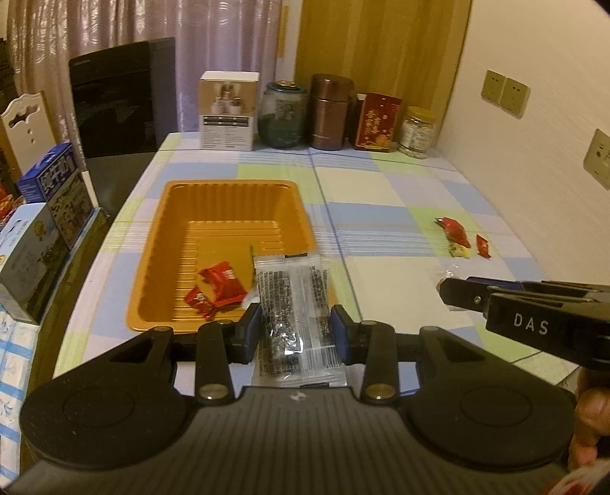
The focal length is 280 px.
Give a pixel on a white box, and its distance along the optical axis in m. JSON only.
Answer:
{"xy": [228, 110], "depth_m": 0.602}

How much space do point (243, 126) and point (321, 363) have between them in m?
0.616

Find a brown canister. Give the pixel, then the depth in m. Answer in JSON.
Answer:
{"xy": [330, 112], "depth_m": 0.668}

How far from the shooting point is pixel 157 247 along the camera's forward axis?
1.069ft

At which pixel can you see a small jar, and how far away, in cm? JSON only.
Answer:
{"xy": [418, 131], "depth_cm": 72.4}

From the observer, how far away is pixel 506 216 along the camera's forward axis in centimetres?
58.2

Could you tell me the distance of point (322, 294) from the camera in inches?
6.19

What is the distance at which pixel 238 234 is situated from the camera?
448mm

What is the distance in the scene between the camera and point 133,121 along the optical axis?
74.8 centimetres

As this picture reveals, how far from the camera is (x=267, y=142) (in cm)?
70.3

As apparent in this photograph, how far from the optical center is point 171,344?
85mm

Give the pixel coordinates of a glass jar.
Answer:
[283,114]

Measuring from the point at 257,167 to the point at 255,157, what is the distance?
0.055 metres

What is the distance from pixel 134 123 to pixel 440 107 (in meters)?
0.989

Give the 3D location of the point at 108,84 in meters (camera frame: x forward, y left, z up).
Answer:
(0.641, 0.583, 0.485)

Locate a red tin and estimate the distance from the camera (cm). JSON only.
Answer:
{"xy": [378, 122], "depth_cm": 70.2}

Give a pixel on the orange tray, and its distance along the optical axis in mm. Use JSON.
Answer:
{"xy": [229, 190], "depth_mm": 445}

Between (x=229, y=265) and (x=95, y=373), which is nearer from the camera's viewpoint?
(x=95, y=373)

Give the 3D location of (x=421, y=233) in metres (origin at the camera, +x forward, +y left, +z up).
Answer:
(0.502, -0.235, 0.013)

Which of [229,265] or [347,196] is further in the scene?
[347,196]

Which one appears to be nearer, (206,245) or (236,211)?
(206,245)

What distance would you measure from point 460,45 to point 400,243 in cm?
71.4

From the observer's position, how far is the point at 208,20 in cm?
114.0
